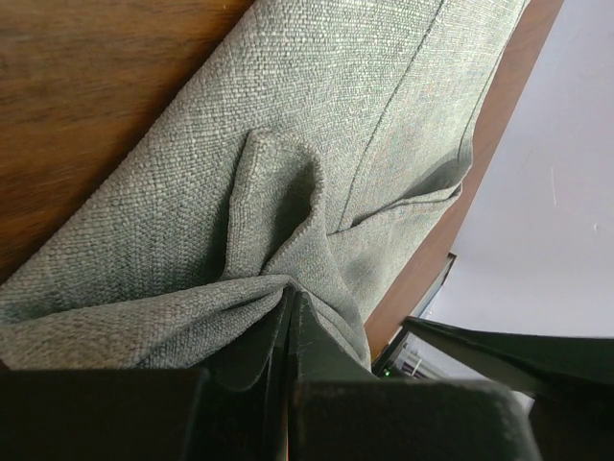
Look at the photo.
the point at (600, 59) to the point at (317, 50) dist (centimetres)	55.5
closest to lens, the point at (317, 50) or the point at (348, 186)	point at (317, 50)
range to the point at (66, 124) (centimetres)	6.2
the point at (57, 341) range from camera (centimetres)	6.9
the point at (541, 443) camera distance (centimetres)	16.8
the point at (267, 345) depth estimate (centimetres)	8.8
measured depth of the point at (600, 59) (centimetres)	47.5
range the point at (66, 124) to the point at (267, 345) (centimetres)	6.0
